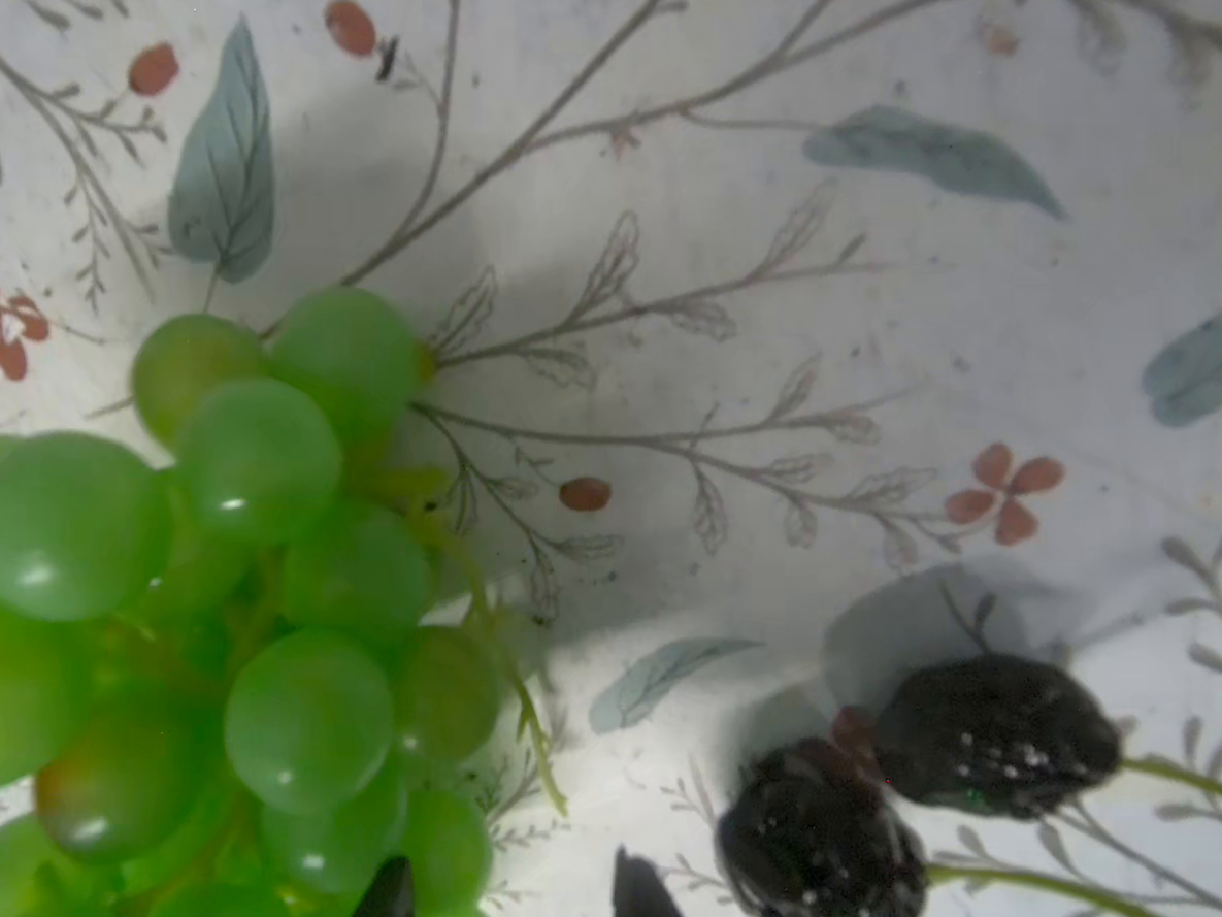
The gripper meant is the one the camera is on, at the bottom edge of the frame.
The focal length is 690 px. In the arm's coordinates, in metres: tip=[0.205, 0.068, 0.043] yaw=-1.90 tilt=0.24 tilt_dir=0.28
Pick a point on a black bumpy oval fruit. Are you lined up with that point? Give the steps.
Black bumpy oval fruit: at (818, 851)
Going straight down, the gripper lands at: (536, 745)
Offset right in the image ≈ 0.043 m
Offset up in the image ≈ 0.001 m
Image right, in the arm's axes = (cos(yaw), sin(yaw)) = (cos(-1.90), sin(-1.90)) = (-0.323, -0.946)
Image up, in the arm's axes = (-sin(yaw), cos(yaw)) = (0.946, -0.323)
Move = offset right · image right + offset up · image up = 0.043 · (-0.323, -0.946) + 0.001 · (0.946, -0.323) = (-0.013, -0.041) m
New position = tip + move = (0.205, 0.068) + (-0.013, -0.041) = (0.192, 0.027) m
Distance to move = √((-0.013)² + (-0.041)²) = 0.043 m
Lined up (within 0.02 m)? 0.043 ≥ 0.02, so no
